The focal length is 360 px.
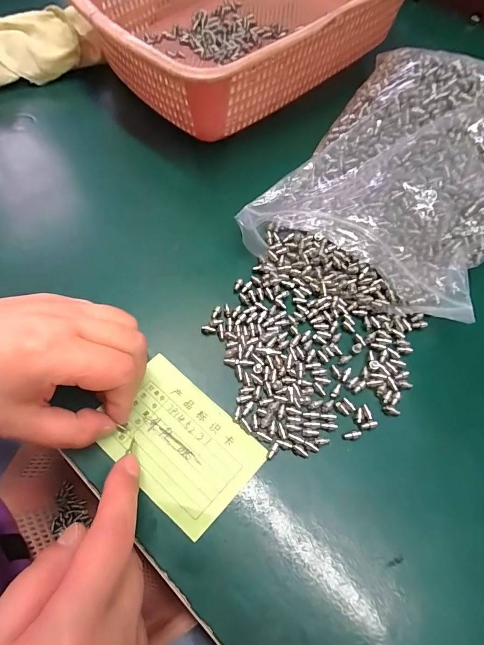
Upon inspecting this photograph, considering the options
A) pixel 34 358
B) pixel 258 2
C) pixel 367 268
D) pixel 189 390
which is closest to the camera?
pixel 34 358

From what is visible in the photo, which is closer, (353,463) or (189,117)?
(189,117)

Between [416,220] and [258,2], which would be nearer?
[416,220]

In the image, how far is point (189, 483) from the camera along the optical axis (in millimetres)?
191

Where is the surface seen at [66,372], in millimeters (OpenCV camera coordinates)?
(-85, 26, 161)

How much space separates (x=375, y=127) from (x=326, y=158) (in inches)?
1.61

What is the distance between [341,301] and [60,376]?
0.620 feet

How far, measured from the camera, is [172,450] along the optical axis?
20.0 centimetres

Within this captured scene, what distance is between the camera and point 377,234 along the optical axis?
28.6cm

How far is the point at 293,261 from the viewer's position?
27.4 centimetres

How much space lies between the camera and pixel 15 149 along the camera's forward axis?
0.366 metres

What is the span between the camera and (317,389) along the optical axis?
22.8 centimetres

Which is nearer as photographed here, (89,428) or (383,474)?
(89,428)

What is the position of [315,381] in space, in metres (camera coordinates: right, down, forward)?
(0.045, 0.042, 0.231)

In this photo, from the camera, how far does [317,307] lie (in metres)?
0.259

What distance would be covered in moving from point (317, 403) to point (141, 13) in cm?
43.1

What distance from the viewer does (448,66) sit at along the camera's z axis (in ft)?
1.014

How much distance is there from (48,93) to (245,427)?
38.6 centimetres

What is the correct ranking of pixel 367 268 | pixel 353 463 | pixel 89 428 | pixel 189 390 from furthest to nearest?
pixel 353 463
pixel 367 268
pixel 189 390
pixel 89 428

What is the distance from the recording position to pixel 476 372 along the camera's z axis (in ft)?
3.288

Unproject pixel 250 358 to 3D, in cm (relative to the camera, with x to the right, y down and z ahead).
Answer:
(0.3, 2.7, 23.4)

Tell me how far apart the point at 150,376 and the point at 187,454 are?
0.055 metres

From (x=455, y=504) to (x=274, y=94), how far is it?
100.6 cm
